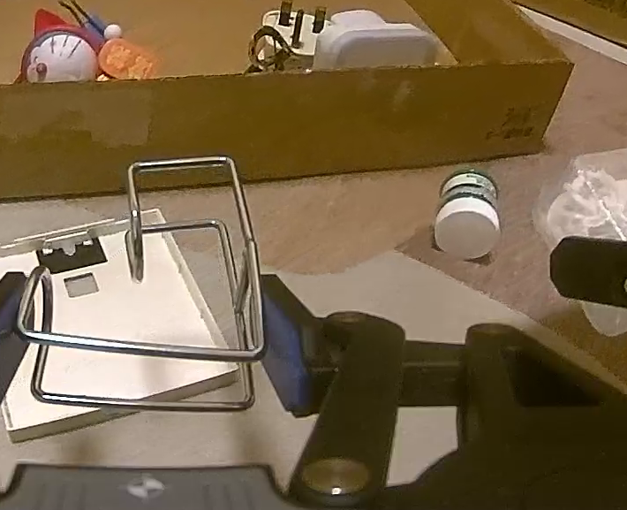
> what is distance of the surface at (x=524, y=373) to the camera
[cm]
About 9.6 centimeters.
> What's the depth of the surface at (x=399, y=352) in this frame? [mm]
About 99 millimeters.
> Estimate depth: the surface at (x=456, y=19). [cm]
About 42.9 centimeters.
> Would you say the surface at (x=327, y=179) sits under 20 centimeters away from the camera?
No.
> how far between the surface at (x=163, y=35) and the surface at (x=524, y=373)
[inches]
About 14.0 inches.
